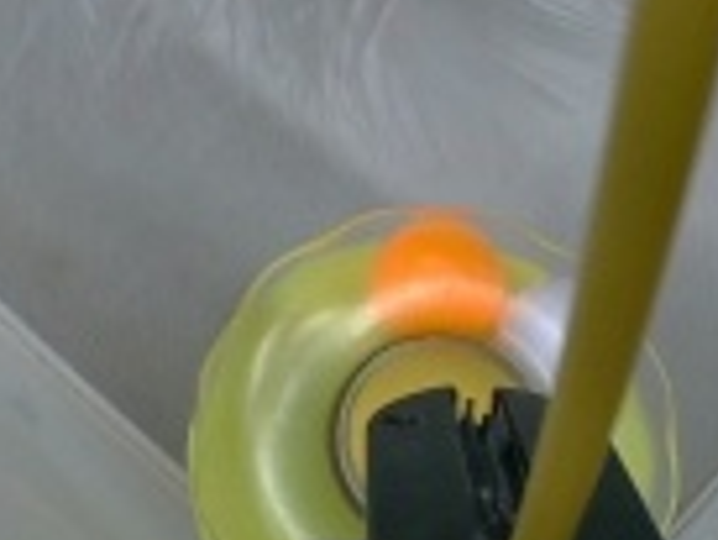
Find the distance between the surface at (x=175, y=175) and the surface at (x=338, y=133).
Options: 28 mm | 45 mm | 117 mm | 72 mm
45 mm
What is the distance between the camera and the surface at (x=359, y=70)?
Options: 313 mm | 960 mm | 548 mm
313 mm
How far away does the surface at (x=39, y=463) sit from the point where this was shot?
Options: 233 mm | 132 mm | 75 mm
233 mm
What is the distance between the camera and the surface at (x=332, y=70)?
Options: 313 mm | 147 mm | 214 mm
313 mm
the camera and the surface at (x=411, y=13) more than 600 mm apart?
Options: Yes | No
No
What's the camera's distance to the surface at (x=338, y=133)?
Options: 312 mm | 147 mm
312 mm
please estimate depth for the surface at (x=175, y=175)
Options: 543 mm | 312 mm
312 mm
